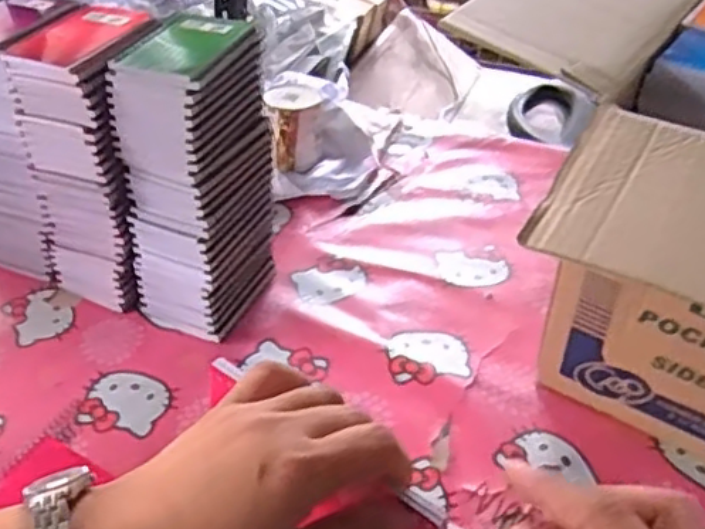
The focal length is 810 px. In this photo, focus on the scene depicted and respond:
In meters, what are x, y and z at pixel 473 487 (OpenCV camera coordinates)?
(0.095, 0.180, 0.699)

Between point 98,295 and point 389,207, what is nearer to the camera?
point 98,295

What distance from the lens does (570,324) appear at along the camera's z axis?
2.418 feet

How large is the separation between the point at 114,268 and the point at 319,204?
11.30 inches

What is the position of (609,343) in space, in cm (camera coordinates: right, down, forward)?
(21.3, 6.5, 72.8)

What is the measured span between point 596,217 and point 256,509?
33.3 centimetres

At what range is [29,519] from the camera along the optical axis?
31.6 centimetres

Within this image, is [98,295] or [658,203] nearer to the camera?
[658,203]

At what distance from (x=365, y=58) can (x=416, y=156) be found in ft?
2.611

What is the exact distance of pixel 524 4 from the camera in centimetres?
72.0

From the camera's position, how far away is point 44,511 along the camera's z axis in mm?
315

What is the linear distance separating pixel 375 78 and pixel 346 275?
0.977 metres

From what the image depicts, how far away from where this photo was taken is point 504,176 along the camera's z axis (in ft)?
3.472

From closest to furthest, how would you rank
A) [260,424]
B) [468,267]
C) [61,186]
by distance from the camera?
[260,424]
[61,186]
[468,267]

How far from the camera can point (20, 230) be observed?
2.743ft

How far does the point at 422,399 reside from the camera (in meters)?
0.769

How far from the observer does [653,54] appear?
2.283 ft

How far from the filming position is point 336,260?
923mm

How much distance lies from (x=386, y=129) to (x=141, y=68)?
1.766ft

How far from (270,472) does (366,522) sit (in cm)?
5.1

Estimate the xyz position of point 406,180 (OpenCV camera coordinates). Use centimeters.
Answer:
(6.7, -10.9, 105.5)

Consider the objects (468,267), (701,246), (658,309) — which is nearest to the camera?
(701,246)

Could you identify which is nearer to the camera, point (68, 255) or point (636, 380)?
point (636, 380)
